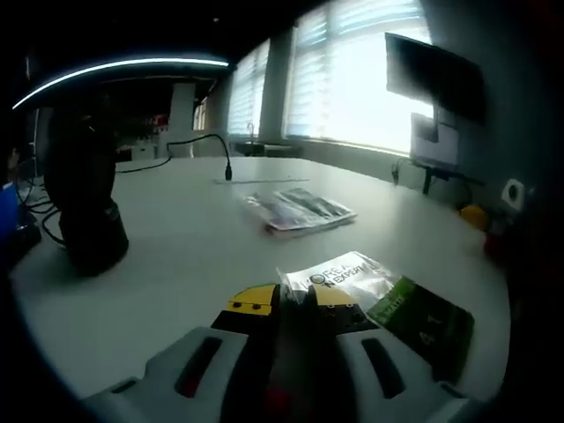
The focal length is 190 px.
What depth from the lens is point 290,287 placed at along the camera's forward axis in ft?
0.43

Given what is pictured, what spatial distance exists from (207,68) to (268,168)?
406.7cm

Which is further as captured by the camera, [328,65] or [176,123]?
[176,123]

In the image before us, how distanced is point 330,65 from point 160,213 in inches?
78.27

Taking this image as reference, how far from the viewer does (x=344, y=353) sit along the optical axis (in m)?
0.05

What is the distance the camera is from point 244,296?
0.10m

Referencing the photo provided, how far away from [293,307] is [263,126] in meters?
2.79

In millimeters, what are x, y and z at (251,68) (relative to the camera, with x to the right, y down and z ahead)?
(-686, -2611, 2836)

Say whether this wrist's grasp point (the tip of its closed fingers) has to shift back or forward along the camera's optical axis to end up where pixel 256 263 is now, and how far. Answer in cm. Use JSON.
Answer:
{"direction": "forward", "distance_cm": 6.3}

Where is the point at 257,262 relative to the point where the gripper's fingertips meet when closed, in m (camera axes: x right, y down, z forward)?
(-0.029, 0.011, 0.067)

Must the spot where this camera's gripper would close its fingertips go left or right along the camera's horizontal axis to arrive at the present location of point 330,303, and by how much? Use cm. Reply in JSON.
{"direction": "right", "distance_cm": 2.5}

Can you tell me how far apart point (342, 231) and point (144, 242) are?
286 millimetres

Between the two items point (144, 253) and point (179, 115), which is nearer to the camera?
point (144, 253)

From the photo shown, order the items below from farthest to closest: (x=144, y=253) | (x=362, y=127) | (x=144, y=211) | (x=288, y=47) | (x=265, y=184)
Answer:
(x=288, y=47) > (x=362, y=127) > (x=265, y=184) > (x=144, y=211) > (x=144, y=253)

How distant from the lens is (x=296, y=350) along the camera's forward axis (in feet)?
0.30

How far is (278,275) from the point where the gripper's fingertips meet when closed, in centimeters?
5.1

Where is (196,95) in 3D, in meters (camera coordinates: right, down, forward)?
(-2.488, -2.963, 4.008)

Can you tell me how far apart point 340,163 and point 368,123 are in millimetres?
443

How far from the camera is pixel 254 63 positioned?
107.92 inches

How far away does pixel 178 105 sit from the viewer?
12.423ft

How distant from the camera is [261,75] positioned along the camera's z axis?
2.59m

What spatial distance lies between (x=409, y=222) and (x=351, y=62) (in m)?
1.70

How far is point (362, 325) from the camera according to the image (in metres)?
0.06

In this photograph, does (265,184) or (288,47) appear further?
(288,47)

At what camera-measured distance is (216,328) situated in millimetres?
64

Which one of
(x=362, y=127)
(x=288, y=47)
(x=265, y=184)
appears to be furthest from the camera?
(x=288, y=47)

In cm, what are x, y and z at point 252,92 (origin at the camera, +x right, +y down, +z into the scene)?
(-63.0, -201.3, 290.2)
